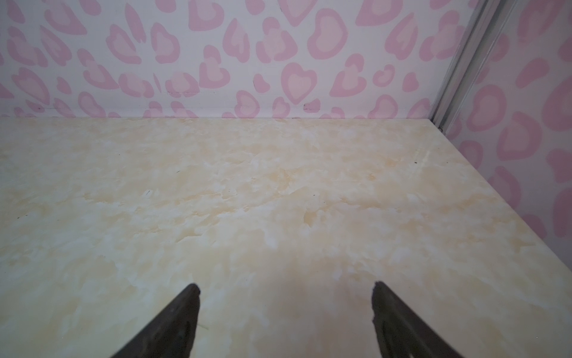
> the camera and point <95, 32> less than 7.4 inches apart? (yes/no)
No
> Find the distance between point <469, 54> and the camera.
13.5 inches
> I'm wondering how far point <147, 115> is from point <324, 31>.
17.1 inches
